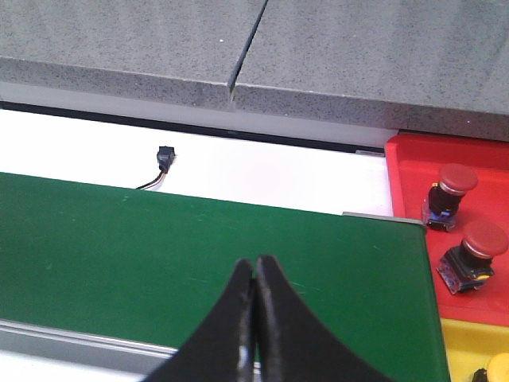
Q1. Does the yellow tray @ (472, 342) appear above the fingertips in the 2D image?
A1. nope

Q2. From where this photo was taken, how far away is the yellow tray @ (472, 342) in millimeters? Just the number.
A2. 352

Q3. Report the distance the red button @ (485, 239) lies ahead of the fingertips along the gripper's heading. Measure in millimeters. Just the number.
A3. 217

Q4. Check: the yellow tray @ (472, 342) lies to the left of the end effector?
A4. nope

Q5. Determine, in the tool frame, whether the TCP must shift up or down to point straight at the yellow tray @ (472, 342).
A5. down

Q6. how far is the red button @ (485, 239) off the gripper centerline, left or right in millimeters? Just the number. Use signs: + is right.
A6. +204

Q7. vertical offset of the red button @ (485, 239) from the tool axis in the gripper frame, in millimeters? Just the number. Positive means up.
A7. -101

